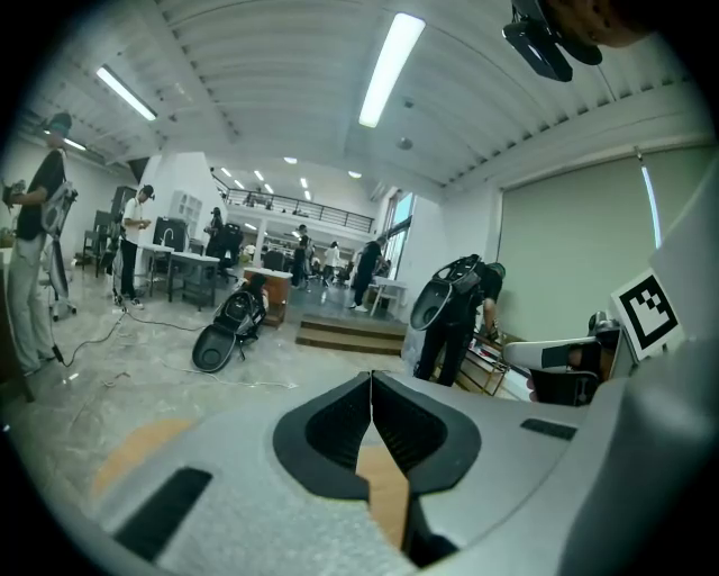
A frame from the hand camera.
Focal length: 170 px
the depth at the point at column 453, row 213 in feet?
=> 8.1
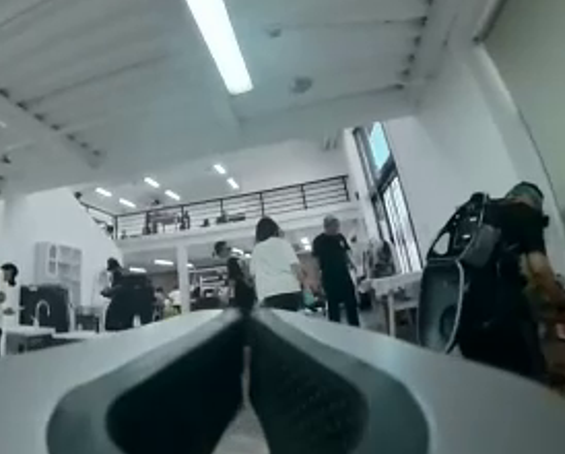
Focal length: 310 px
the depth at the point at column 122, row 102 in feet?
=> 8.1
